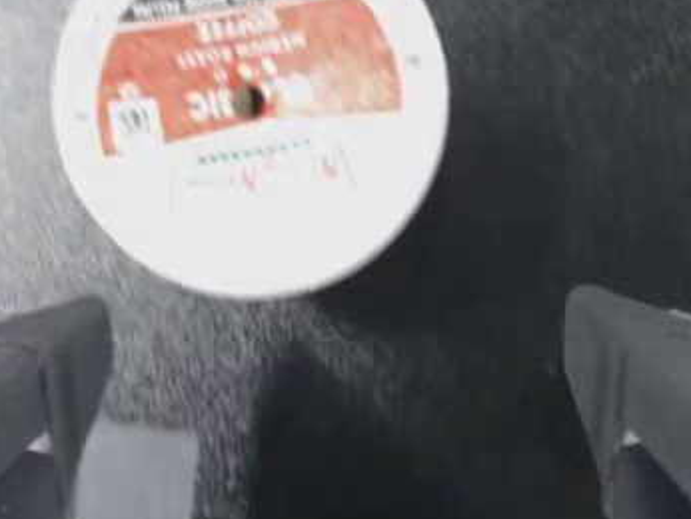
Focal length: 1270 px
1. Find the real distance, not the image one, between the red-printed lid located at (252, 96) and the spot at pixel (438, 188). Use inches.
About 1.8 in.
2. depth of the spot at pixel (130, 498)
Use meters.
About 0.204 m.
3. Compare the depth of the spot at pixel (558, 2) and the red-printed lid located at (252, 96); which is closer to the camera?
The red-printed lid located at (252, 96).
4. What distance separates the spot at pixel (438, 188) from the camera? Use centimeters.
About 20.4 cm.
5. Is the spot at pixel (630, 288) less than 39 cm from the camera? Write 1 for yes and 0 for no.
1
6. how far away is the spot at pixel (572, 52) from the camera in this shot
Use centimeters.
About 20.4 cm.
